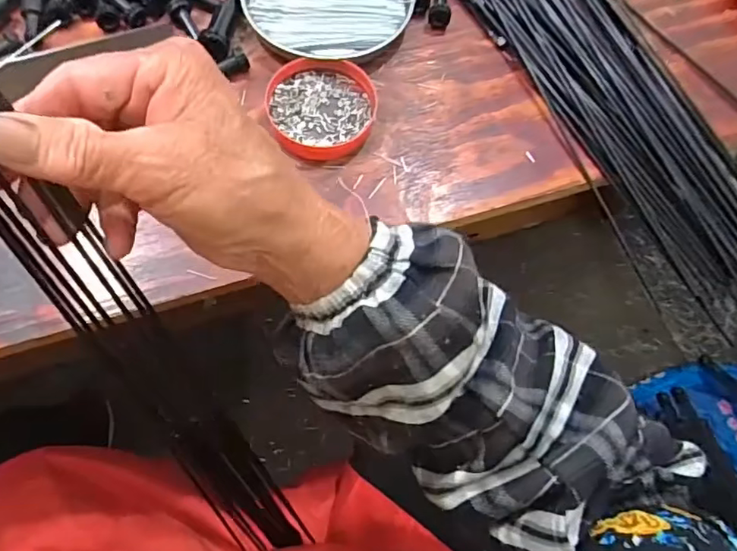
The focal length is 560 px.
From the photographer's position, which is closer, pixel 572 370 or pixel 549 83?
pixel 572 370

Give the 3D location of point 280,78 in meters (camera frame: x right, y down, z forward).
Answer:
(-0.067, -0.149, 0.426)

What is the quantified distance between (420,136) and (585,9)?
18.0cm

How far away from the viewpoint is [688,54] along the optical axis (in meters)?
0.485

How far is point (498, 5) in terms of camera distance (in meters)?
0.467

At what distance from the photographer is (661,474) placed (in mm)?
263

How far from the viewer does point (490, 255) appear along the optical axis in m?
1.407

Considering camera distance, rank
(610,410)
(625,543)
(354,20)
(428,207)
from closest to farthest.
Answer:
(625,543) < (610,410) < (428,207) < (354,20)

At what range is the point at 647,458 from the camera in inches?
10.39

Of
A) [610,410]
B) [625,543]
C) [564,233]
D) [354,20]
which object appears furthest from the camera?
[564,233]

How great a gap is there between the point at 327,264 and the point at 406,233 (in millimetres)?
43

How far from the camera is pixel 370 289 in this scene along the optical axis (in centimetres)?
24.0

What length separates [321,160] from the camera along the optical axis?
40.7 cm

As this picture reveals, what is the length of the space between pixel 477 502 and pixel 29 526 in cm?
43.9

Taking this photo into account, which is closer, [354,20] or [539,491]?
[539,491]

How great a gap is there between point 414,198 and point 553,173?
0.352 ft

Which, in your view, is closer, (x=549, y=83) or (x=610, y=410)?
(x=610, y=410)

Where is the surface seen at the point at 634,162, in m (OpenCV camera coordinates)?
(0.194, -0.083, 0.427)

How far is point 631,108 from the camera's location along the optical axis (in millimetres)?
441

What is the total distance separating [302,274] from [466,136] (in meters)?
0.246

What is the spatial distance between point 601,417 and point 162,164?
21.6 centimetres

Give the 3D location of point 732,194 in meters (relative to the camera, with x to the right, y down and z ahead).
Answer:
(0.256, -0.057, 0.416)

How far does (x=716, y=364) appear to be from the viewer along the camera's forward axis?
118.7cm
